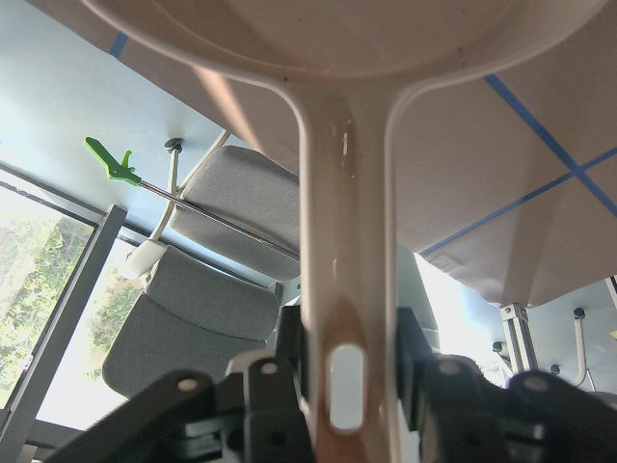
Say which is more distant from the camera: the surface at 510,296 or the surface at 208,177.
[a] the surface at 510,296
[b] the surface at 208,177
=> [b] the surface at 208,177
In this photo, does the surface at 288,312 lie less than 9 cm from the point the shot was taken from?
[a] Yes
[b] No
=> [b] No
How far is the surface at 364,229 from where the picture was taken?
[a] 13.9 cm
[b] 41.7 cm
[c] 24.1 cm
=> [a] 13.9 cm
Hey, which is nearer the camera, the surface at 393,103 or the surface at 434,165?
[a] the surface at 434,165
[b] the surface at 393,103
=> [b] the surface at 393,103
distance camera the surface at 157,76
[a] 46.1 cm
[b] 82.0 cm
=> [a] 46.1 cm
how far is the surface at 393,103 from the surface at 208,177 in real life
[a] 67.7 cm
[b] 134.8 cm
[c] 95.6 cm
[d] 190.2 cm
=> [c] 95.6 cm
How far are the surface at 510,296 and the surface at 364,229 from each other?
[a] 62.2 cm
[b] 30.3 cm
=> [a] 62.2 cm
